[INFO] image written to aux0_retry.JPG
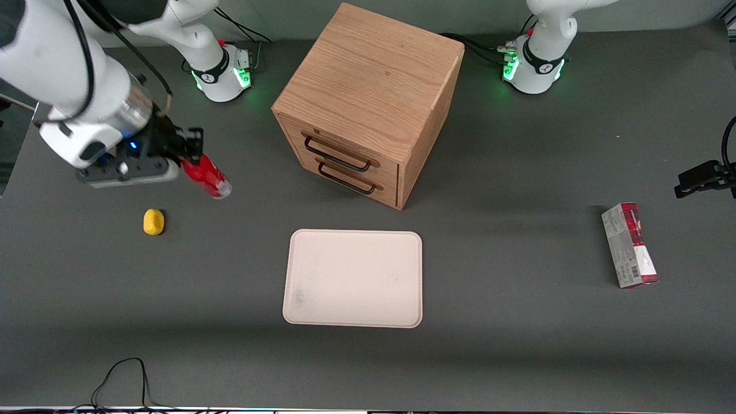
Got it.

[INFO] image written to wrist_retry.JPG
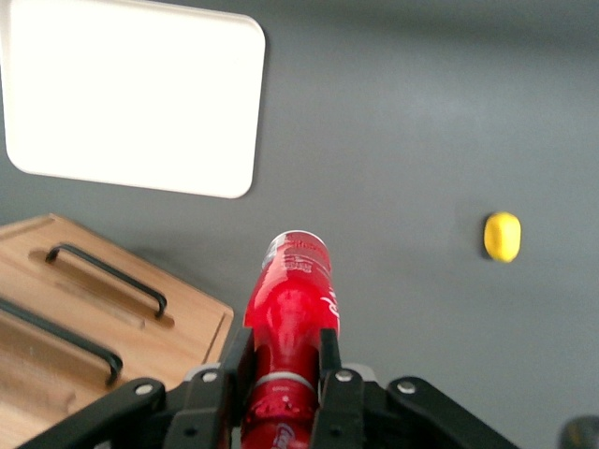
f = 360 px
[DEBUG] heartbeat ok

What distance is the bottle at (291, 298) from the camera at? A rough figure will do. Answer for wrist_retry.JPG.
18 cm.
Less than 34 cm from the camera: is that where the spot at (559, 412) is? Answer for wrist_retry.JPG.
No.
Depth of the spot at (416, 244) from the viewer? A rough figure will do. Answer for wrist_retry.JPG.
62 cm.
